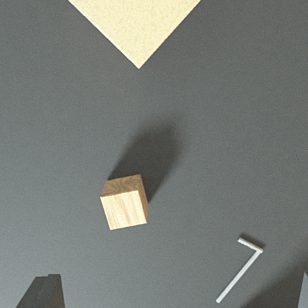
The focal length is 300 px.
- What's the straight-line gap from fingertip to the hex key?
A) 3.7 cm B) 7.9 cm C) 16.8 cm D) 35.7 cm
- C)
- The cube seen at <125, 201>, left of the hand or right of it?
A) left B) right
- A)
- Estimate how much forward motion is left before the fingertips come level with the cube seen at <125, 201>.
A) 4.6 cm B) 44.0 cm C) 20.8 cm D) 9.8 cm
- D)
